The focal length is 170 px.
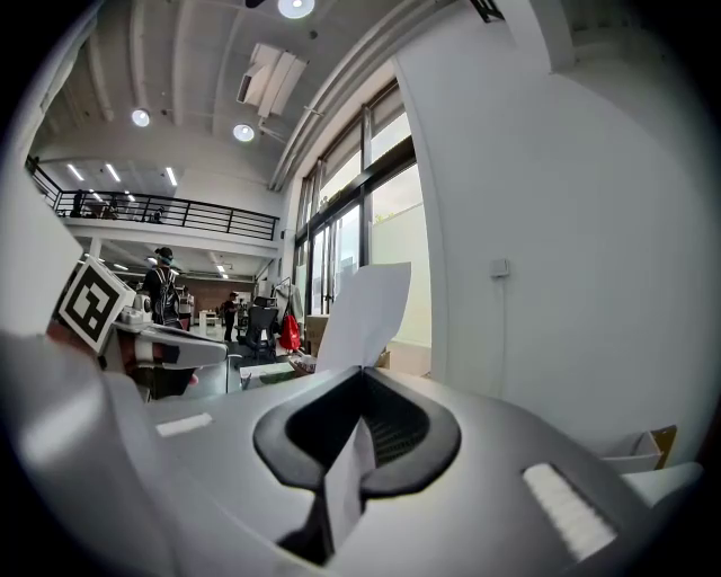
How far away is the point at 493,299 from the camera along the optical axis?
0.682 metres

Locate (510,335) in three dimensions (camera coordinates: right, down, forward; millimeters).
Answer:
(649, 226, 605)

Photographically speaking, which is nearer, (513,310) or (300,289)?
(513,310)

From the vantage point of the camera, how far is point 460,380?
2.457 feet

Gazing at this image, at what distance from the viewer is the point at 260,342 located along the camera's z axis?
2.274 m

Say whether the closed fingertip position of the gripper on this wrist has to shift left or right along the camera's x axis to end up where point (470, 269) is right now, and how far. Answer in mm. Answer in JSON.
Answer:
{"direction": "right", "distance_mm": 541}

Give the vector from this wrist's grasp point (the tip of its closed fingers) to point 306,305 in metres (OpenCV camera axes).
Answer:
(-1.051, 0.343, 2.913)

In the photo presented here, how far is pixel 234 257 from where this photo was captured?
175.11 inches

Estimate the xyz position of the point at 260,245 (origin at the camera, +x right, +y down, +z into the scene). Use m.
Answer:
(-2.845, -1.077, 4.190)

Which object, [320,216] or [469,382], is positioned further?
[320,216]

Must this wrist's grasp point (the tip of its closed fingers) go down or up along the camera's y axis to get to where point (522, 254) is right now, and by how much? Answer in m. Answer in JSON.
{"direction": "up", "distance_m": 0.188}

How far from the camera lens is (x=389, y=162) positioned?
158.3cm

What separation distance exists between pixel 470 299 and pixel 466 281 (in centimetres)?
9.3

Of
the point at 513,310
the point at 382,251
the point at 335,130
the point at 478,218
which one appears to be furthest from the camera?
the point at 335,130

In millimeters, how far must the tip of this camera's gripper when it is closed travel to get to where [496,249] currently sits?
883

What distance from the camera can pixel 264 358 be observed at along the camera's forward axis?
2.523 metres

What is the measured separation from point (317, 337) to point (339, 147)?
3.633m

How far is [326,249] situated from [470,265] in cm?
219.8

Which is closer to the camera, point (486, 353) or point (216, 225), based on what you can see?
point (486, 353)

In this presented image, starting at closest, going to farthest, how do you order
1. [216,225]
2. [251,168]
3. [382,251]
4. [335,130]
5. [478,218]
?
[478,218]
[382,251]
[335,130]
[216,225]
[251,168]

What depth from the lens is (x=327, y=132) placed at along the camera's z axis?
274.1cm

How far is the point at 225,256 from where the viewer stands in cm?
434.0

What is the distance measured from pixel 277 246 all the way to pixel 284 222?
0.725 metres

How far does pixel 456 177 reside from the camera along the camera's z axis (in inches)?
33.00

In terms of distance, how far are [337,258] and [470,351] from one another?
204.2 centimetres

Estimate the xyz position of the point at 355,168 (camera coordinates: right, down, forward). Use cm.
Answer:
(-14.0, -174.3, 227.4)

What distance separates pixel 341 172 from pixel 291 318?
8.625 ft
